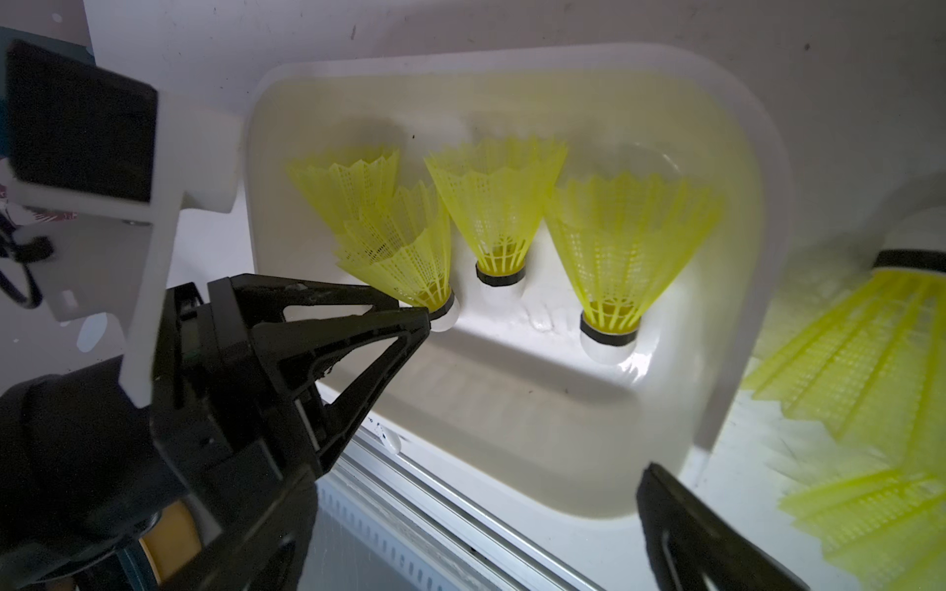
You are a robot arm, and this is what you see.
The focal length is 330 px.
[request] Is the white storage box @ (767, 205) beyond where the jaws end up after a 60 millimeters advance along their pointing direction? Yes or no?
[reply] No.
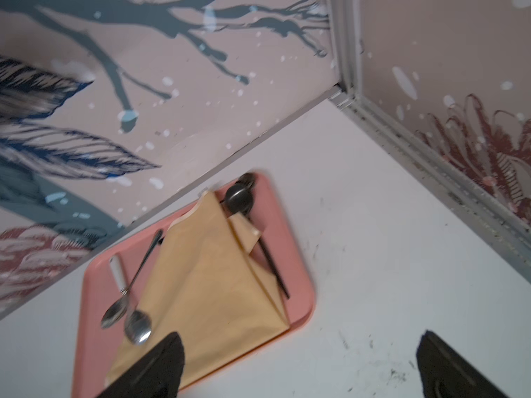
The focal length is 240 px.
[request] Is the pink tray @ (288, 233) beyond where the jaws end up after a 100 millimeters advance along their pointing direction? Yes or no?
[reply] Yes.
